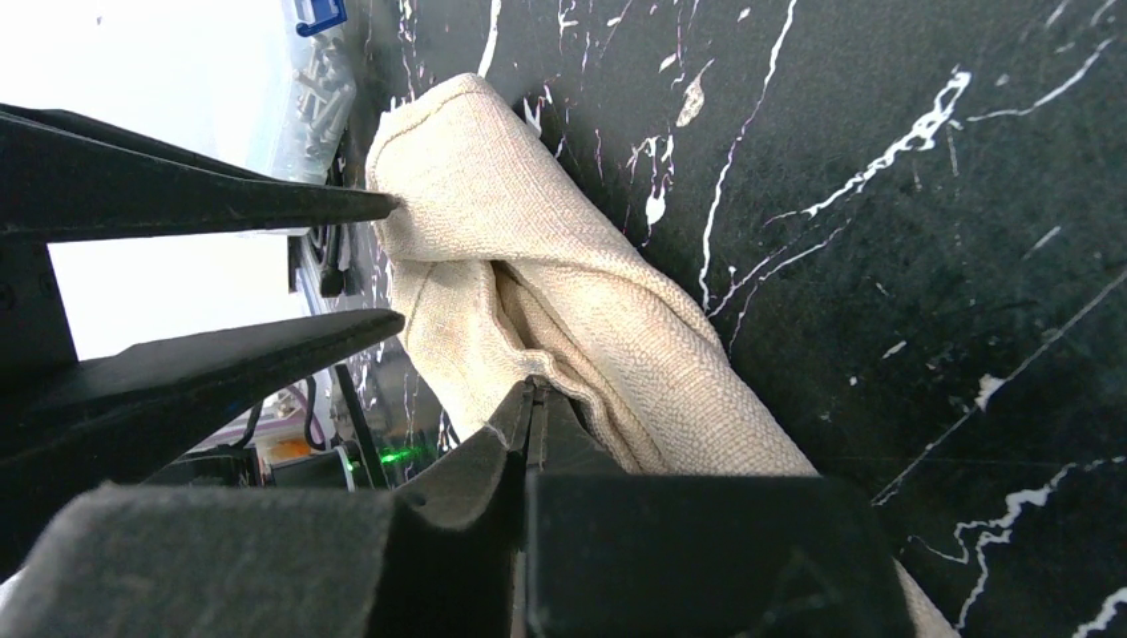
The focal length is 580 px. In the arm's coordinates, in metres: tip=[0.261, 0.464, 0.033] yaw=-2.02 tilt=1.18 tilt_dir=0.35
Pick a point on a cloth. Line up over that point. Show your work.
Cloth: at (529, 295)
Where the gripper would land: (534, 393)
Error right in the image ≈ -0.001 m
Error up in the image ≈ 0.025 m
Image right, in the arm's axes = (cos(yaw), sin(yaw)) = (cos(-2.02), sin(-2.02)) = (-0.434, -0.901)
Image up, in the arm's axes = (-sin(yaw), cos(yaw)) = (0.901, -0.434)
Move = error right · image right + error up · image up = -0.001 · (-0.434, -0.901) + 0.025 · (0.901, -0.434) = (0.023, -0.010) m
Goal = tip + move = (0.261, 0.464) + (0.023, -0.010) = (0.284, 0.454) m
Length of the move = √(0.023² + (-0.010)²) = 0.025 m
Lined up before the move (within 0.02 m)? 0.025 ≥ 0.02, so no
